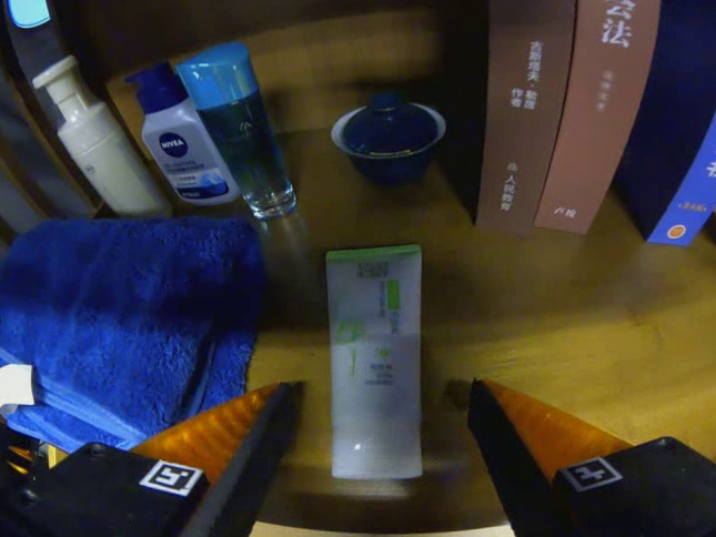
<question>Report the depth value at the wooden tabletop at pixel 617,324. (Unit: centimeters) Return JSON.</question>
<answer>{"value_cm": 16.1}</answer>
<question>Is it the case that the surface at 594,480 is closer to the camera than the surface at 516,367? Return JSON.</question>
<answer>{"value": true}</answer>
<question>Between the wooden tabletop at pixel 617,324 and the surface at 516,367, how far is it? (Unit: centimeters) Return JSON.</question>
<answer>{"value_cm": 6.8}</answer>
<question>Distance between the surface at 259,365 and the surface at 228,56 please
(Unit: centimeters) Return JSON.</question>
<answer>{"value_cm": 18.7}</answer>
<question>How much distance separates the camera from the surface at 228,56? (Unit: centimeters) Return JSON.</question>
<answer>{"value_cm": 14.7}</answer>
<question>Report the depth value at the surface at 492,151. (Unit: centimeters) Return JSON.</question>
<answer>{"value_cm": 16.5}</answer>
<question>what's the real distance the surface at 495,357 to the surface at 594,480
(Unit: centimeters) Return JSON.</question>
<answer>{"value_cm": 11.2}</answer>
